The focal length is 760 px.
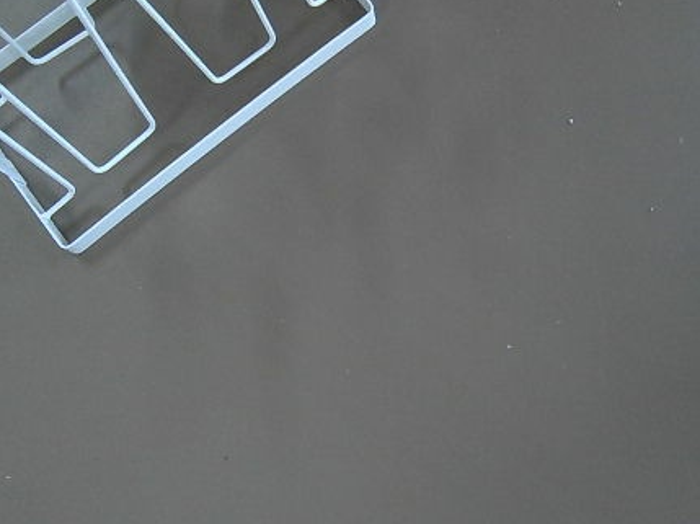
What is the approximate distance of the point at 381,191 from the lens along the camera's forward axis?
43.4 centimetres

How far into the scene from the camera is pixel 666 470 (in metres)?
0.384

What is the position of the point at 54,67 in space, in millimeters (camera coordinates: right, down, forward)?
(-182, -120, 475)

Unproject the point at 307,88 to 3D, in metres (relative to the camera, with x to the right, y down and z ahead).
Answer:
(-0.025, -0.102, 0.452)

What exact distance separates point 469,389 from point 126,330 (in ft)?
0.643

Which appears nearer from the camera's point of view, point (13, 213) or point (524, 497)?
point (524, 497)

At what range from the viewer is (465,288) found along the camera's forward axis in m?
0.416

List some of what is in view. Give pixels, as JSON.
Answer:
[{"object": "wire rack", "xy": [121, 82]}]

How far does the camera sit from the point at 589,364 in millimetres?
399

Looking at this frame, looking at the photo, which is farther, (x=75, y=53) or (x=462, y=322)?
(x=75, y=53)

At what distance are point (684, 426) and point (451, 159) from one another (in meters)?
0.190

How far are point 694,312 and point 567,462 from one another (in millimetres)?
105

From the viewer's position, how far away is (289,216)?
0.437 metres

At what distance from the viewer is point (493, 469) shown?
0.394 metres

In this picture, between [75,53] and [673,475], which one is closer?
[673,475]

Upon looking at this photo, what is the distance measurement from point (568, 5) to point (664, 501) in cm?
28.0

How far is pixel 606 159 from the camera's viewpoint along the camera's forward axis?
1.383ft

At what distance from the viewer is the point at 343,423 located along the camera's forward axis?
1.341ft
